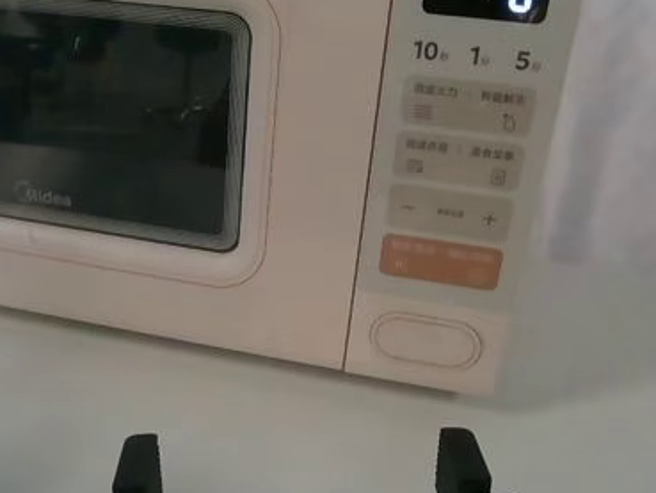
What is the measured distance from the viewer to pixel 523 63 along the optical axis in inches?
12.43

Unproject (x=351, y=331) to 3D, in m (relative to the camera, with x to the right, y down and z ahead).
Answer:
(0.012, 0.046, 0.382)

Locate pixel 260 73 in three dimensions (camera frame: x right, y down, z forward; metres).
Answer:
(-0.033, -0.084, 0.336)

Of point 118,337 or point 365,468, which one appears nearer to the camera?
point 365,468

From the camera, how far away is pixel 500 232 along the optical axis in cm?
34.9

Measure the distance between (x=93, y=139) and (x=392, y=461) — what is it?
0.227m

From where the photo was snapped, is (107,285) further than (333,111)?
Yes

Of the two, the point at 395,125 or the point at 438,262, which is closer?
the point at 395,125

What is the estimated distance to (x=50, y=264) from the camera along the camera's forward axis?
15.54 inches

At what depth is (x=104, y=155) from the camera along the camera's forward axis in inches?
14.49

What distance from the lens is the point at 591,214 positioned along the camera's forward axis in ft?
2.167

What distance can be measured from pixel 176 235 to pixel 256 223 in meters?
0.048

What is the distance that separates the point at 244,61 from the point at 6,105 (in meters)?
0.137

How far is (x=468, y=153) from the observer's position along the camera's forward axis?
336 mm

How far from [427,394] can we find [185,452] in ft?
0.466

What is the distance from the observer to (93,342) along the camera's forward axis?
40.7cm

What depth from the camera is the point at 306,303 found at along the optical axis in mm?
379

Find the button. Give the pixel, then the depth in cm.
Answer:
(427,340), 37.8 cm
